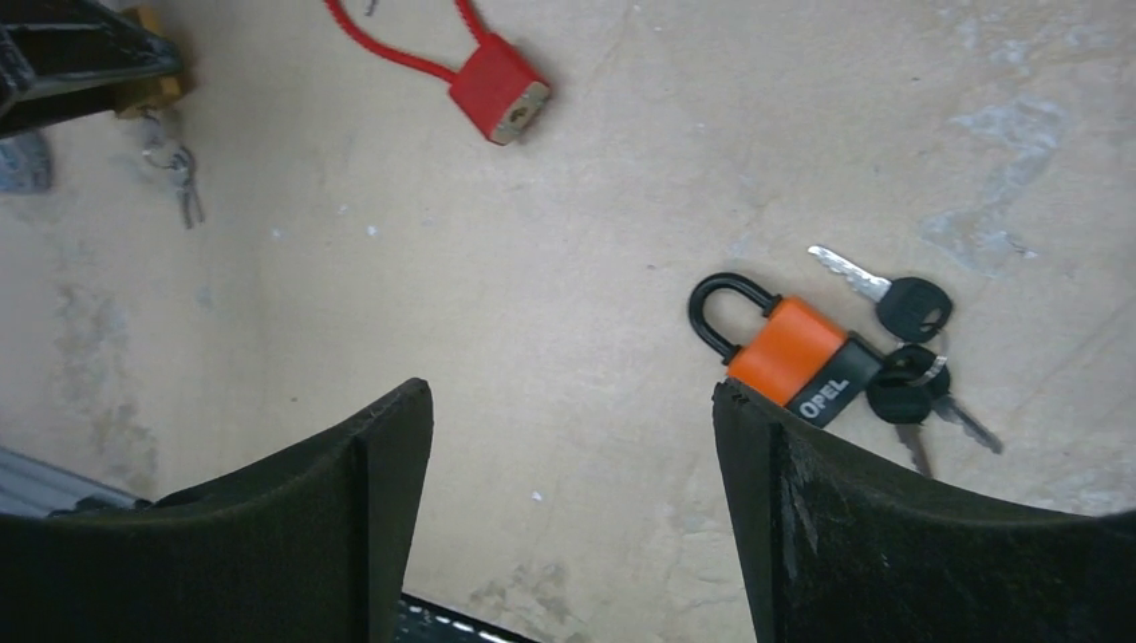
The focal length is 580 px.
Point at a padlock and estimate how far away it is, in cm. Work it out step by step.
Location: (807, 362)
Edges: (691, 296), (859, 392)
Size in the image = sqrt((859 - 691)^2 + (392 - 296)^2) = 193 px
Real size: about 7.3 cm
Depth = focal length * real size / size in the image = 580 * 7.3 / 193 = 21.9 cm
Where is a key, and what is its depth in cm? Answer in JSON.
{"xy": [912, 302], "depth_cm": 21.2}
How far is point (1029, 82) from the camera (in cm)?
18.7
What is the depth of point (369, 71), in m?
0.282
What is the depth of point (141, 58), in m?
0.291
